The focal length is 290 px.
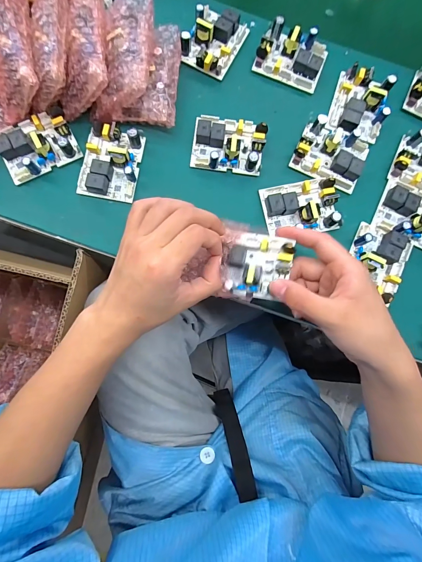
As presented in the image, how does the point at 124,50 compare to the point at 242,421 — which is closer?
the point at 124,50

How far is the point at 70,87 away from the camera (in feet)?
1.008

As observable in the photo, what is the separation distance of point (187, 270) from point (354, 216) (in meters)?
0.207

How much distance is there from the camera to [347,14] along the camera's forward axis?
0.429 metres

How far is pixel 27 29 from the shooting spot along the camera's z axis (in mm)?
293

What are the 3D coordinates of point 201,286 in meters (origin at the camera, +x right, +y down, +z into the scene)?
(-0.009, 0.005, 0.265)

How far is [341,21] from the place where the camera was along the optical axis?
427mm

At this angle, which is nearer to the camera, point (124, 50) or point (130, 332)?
point (130, 332)

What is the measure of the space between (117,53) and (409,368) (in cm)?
40.2

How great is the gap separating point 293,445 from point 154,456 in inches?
7.93

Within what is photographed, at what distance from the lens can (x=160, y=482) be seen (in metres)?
0.367

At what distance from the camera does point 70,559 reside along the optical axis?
231 mm

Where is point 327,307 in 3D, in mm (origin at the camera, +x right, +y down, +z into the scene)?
(95, 22, 240)

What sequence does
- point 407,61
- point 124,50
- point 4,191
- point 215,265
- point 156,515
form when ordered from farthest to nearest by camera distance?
point 407,61, point 156,515, point 4,191, point 124,50, point 215,265

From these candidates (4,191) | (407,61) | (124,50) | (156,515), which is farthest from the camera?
(407,61)

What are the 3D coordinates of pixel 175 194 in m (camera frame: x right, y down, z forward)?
(-0.041, -0.100, 0.341)

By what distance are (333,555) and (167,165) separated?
0.423 meters

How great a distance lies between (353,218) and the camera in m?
0.343

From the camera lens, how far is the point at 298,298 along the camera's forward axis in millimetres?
247

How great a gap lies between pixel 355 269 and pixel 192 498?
0.347 meters

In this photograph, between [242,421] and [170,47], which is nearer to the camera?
[170,47]

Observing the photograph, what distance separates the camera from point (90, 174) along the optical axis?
0.315 metres

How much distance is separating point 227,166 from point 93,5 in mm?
203
